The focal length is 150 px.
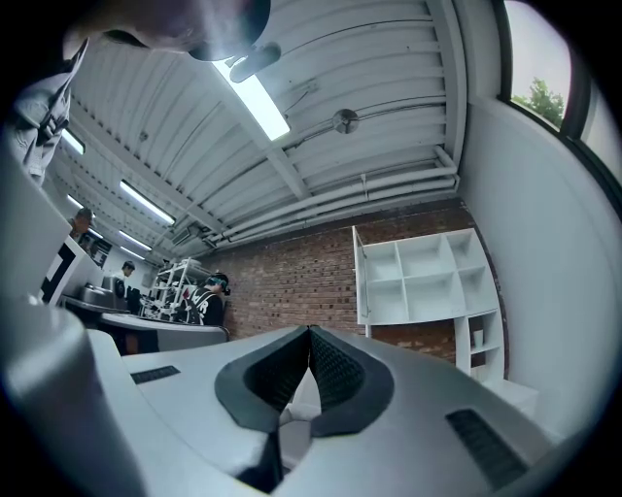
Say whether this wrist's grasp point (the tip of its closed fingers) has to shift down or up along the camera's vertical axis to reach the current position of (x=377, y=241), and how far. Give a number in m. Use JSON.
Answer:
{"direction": "up", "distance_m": 0.178}

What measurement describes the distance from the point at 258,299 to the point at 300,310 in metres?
0.693

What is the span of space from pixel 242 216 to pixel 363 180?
2.141m

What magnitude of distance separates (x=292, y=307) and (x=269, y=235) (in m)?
1.302

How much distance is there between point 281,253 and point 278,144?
54.31 inches

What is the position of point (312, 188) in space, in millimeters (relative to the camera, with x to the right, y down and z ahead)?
(11, -881, 1932)

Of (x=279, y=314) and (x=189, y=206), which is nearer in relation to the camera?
(x=279, y=314)

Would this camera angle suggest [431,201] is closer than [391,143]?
No

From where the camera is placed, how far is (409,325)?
3.425 ft

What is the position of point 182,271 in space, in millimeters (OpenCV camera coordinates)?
(-2389, 347, 2192)

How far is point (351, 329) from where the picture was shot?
1.249 meters

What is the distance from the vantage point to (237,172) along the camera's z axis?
67.26 inches

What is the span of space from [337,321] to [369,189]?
4.736 feet

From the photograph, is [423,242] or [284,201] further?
[284,201]

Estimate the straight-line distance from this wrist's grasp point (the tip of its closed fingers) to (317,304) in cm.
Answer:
148.8

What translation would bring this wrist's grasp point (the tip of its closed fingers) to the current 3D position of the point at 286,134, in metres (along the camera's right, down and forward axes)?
(-0.202, -1.026, 0.903)

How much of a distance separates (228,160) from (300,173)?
0.945 metres

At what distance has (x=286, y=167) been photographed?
1.479 meters

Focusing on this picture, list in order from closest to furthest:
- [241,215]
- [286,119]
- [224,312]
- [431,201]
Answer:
1. [286,119]
2. [431,201]
3. [224,312]
4. [241,215]

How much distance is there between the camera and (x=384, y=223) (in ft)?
5.230

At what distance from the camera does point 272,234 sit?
2.380 meters

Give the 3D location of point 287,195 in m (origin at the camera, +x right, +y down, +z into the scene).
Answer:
(-0.358, -0.836, 2.058)

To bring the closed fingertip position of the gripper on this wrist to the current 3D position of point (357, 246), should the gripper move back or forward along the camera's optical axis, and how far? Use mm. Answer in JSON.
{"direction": "forward", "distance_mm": 856}

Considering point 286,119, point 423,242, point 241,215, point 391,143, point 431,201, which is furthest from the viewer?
point 241,215

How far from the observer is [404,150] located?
130.8cm

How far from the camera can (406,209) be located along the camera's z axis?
1549 millimetres

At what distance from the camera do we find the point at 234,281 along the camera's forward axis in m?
2.279
